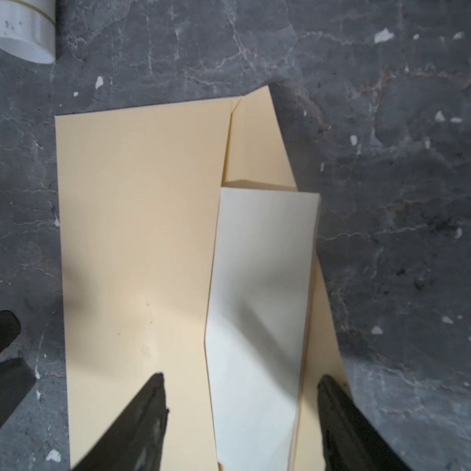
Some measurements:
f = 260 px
sideways and vertical correction to aim the gripper at the white glue stick seen at x=22, y=28? Use a full sentence.
For a straight-on approach to the white glue stick seen at x=22, y=28, shift the end effector 10.4cm left and 11.4cm up.
sideways and vertical correction to aim the gripper at the envelope seen at x=134, y=224? Use a full sentence.
For a straight-on approach to the envelope seen at x=134, y=224, shift the end effector 5.6cm left and 2.9cm up.
The white glue stick seen at x=22, y=28: how far in front of the fingers, along the direction the hand points? Use a full sentence.
The remaining forward travel before the fingers are even with the white glue stick seen at x=22, y=28 is 9.6cm.
gripper pushed 3cm where it points... still short of the envelope seen at x=134, y=224? (yes/no)
yes
